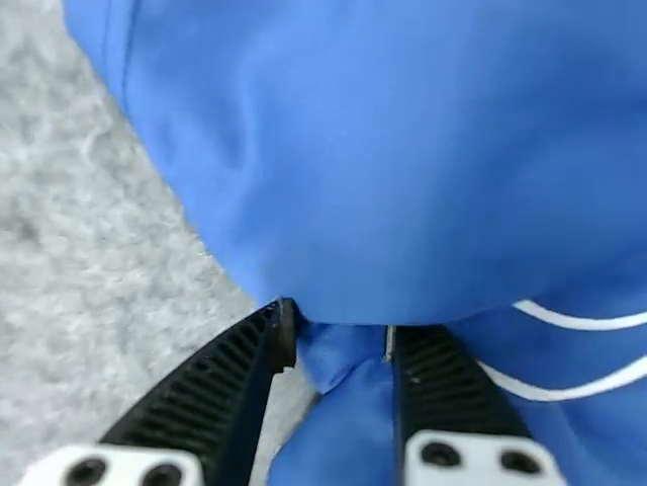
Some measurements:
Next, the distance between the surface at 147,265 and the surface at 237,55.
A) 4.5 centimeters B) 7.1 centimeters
B
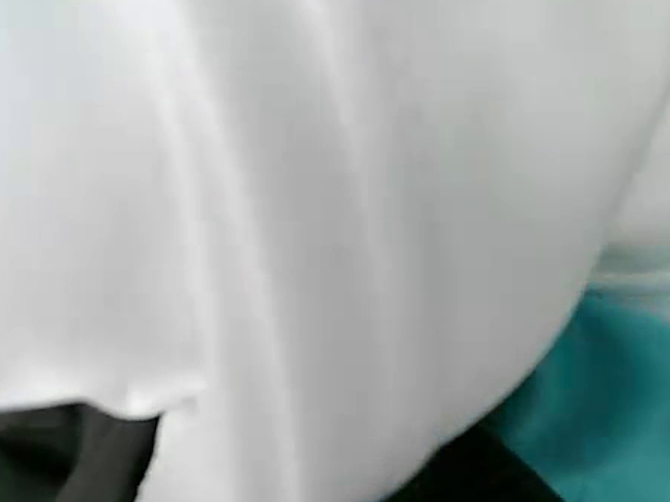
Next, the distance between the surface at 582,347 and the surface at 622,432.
2.2 centimeters
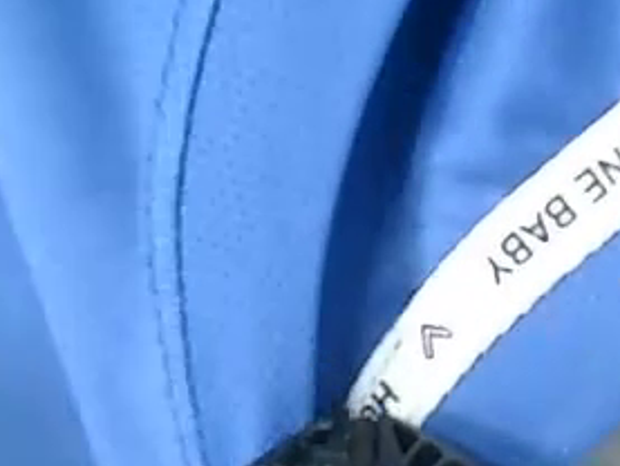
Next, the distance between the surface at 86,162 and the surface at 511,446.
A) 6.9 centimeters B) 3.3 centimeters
A
